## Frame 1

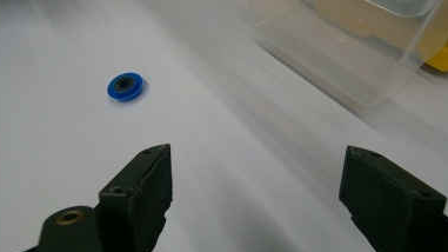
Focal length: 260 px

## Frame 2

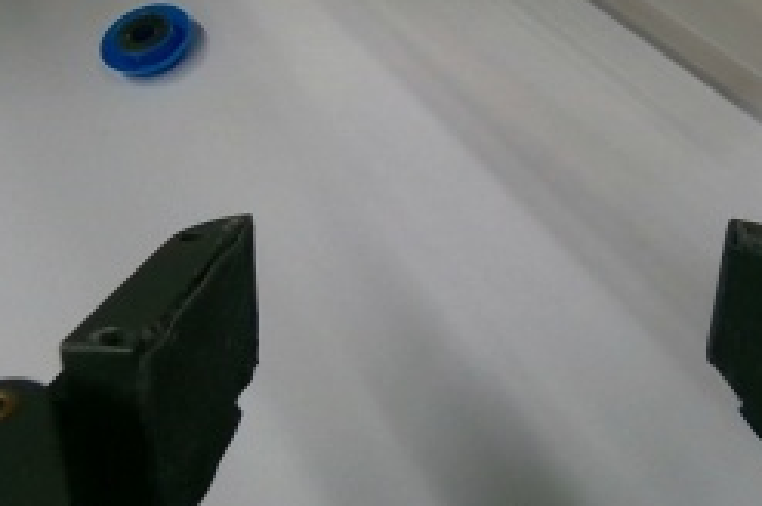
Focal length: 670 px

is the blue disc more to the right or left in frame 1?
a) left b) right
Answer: a
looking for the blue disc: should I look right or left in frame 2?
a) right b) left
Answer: b
